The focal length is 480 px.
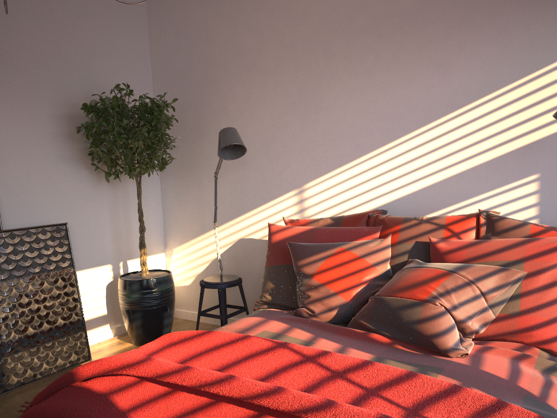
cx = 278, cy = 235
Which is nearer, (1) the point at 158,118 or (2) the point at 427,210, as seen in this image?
(2) the point at 427,210

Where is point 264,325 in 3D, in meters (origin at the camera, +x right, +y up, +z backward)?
(-0.07, -0.44, -2.38)

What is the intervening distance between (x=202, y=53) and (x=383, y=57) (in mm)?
1584

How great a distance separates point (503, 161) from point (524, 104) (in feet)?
1.09

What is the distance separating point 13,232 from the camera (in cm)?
318

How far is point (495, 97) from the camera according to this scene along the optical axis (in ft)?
9.17

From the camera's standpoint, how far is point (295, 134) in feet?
11.7

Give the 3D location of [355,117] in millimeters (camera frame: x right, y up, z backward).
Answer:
(526, 804, -3291)

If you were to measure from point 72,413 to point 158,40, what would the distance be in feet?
11.4

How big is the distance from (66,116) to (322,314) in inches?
99.5

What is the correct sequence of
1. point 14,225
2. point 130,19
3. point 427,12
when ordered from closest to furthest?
point 427,12, point 14,225, point 130,19

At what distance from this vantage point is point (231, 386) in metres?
1.51

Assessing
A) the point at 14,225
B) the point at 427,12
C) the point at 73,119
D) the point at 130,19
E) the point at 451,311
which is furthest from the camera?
the point at 130,19

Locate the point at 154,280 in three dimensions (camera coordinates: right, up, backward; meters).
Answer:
(-0.95, -0.34, -3.69)

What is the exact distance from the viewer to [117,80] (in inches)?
158

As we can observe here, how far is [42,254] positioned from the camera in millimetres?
3322

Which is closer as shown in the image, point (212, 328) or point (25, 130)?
point (25, 130)

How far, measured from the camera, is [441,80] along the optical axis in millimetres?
2946

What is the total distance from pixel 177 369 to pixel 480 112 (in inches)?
90.0

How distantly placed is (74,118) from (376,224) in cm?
242

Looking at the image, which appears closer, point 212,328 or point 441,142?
point 441,142

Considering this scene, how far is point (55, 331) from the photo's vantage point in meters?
3.35

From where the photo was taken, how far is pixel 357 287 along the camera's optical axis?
255cm
